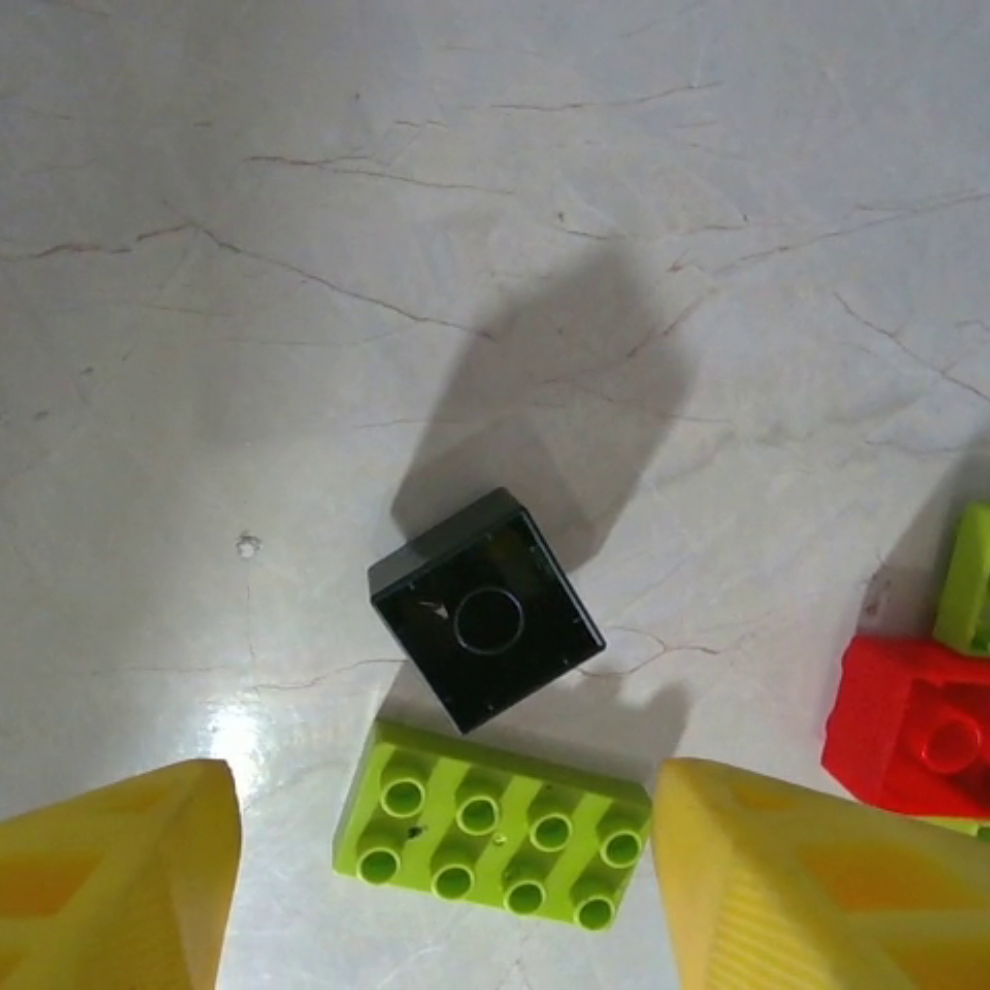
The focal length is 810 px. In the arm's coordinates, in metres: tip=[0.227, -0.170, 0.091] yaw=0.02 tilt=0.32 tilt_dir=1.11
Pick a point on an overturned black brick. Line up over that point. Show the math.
Overturned black brick: pixel (485, 607)
Spot straight below the gripper: (398, 649)
Error right in the image ~ 0.016 m
Error up in the image ~ 0.007 m
Image right, in the arm's axes = (cos(yaw), sin(yaw)) = (cos(0.02), sin(0.02)) = (1.000, 0.020)
Image up, in the arm's axes = (-sin(yaw), cos(yaw)) = (-0.020, 1.000)
Move = error right * image right + error up * image up = 0.016 * (1.000, 0.020) + 0.007 * (-0.020, 1.000) = (0.016, 0.007) m
New position = tip + move = (0.227, -0.170) + (0.016, 0.007) = (0.243, -0.163) m
Distance to move = sqrt(0.016**2 + 0.007**2) = 0.017 m
Lined up before moving (within 0.02 m)? 0.017 < 0.02, so yes
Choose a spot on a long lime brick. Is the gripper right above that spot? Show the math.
Long lime brick: pixel (496, 850)
Spot straight below the gripper: (398, 649)
Error right in the image ~ 0.021 m
Error up in the image ~ -0.051 m
Image right, in the arm's axes = (cos(yaw), sin(yaw)) = (cos(0.02), sin(0.02)) = (1.000, 0.020)
Image up, in the arm's axes = (-sin(yaw), cos(yaw)) = (-0.020, 1.000)
Move = error right * image right + error up * image up = 0.021 * (1.000, 0.020) + (-0.051) * (-0.020, 1.000) = (0.022, -0.051) m
New position = tip + move = (0.227, -0.170) + (0.022, -0.051) = (0.249, -0.221) m
Distance to move = sqrt(0.022**2 + (-0.051)**2) = 0.056 m
Lined up (within 0.02 m)? 0.056 >= 0.02, so no
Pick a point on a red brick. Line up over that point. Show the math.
Red brick: pixel (958, 733)
Spot straight below the gripper: (398, 649)
Error right in the image ~ 0.114 m
Error up in the image ~ -0.026 m
Image right, in the arm's axes = (cos(yaw), sin(yaw)) = (cos(0.02), sin(0.02)) = (1.000, 0.020)
Image up, in the arm's axes = (-sin(yaw), cos(yaw)) = (-0.020, 1.000)
Move = error right * image right + error up * image up = 0.114 * (1.000, 0.020) + (-0.026) * (-0.020, 1.000) = (0.115, -0.024) m
New position = tip + move = (0.227, -0.170) + (0.115, -0.024) = (0.342, -0.194) m
Distance to move = sqrt(0.115**2 + (-0.024)**2) = 0.117 m
Lined up before moving (within 0.02 m)? 0.117 >= 0.02, so no
